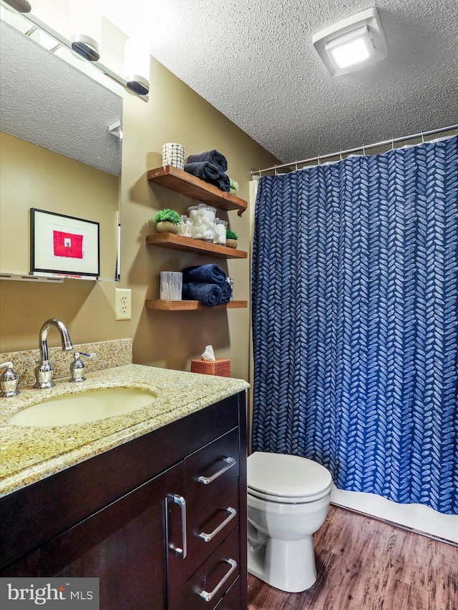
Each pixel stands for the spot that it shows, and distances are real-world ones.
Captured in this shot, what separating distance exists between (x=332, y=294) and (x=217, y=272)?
73 centimetres

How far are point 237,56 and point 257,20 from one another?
20 cm

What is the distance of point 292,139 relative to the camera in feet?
7.49

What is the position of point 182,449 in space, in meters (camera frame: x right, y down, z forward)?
(-0.12, 0.36, 0.87)

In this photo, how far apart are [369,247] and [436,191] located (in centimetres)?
40

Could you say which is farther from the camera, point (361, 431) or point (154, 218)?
point (361, 431)

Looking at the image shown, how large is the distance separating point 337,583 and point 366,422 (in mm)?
739

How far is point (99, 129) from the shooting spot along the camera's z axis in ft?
4.16

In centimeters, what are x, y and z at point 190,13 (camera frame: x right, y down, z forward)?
(-14, -110, 133)

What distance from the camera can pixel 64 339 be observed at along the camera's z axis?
1.05 meters

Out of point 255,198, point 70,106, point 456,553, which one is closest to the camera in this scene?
point 70,106

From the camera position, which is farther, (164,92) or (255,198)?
(255,198)

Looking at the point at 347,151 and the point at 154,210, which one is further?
the point at 347,151

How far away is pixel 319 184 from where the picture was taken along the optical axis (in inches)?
80.2

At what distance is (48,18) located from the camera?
3.78 feet

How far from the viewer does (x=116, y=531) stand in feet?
2.31

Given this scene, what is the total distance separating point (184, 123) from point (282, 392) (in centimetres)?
158

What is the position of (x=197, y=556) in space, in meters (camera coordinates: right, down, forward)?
(-0.08, 0.65, 0.92)

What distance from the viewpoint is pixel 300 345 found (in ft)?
6.84

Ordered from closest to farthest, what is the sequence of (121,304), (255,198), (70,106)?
(70,106)
(121,304)
(255,198)

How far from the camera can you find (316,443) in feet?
6.69

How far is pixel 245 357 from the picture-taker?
227cm

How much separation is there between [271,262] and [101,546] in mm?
1761
